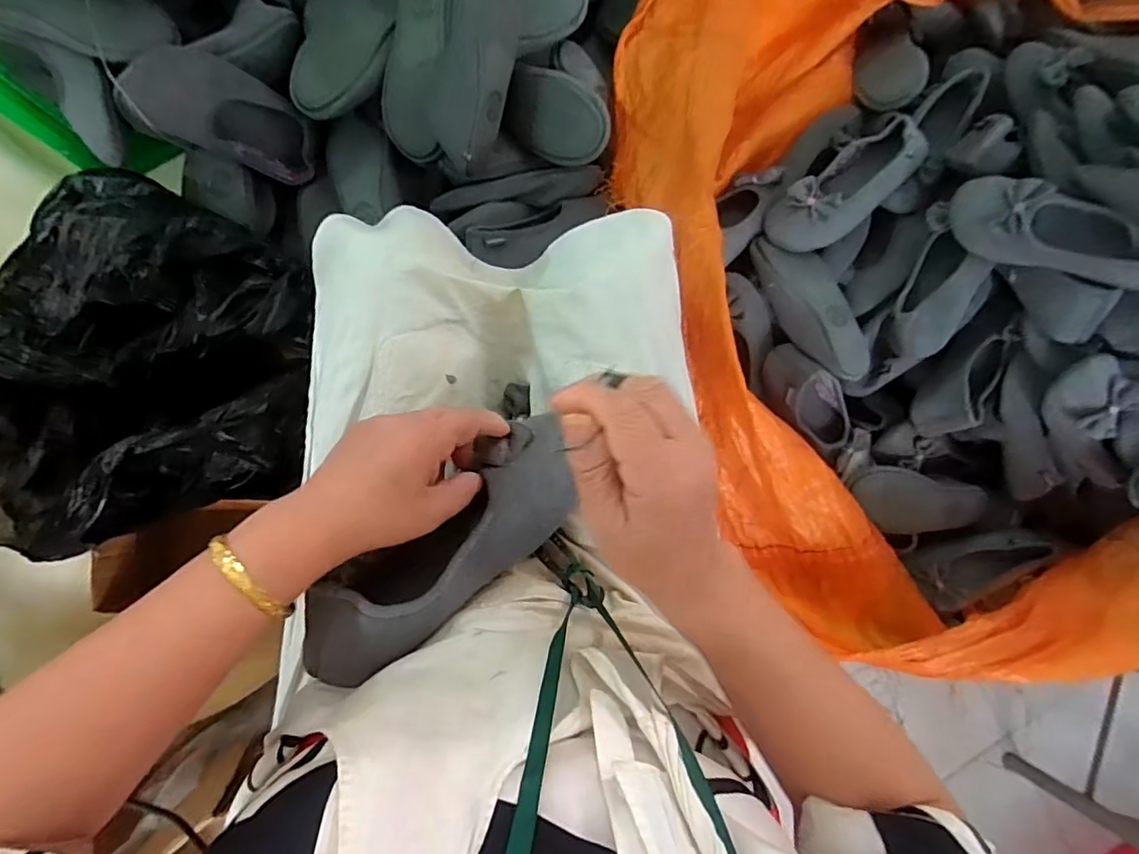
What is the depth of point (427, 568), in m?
0.344
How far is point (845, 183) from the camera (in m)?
0.704
